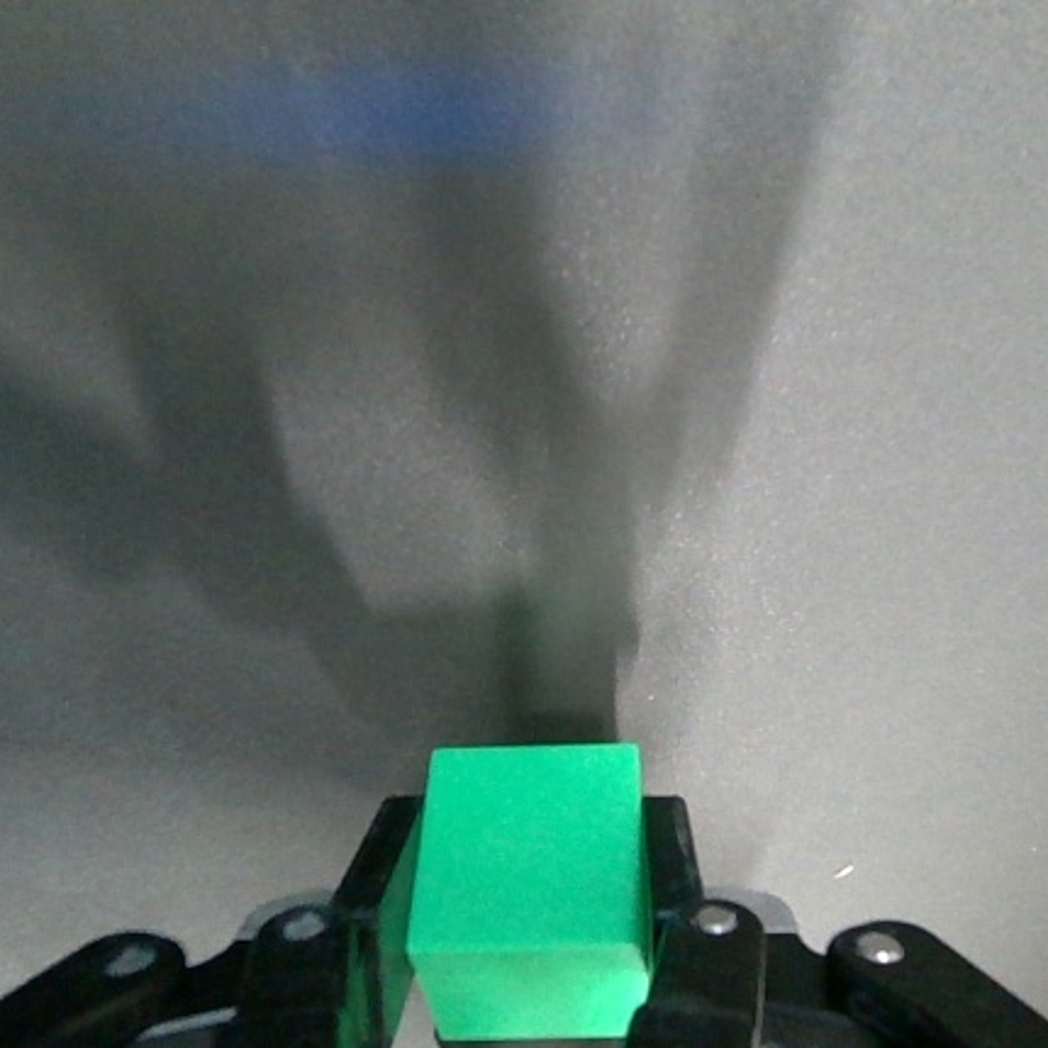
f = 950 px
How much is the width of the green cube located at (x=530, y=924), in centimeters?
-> 3.2 cm
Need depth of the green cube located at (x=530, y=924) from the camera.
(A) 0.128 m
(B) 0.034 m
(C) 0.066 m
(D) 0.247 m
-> (A)
